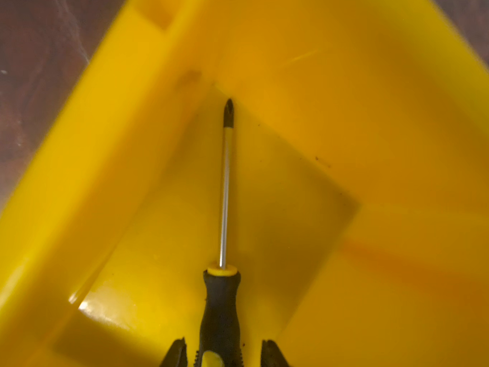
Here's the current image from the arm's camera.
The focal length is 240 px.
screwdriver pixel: [220, 313]
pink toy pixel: Not found.
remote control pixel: No remote control in this image.
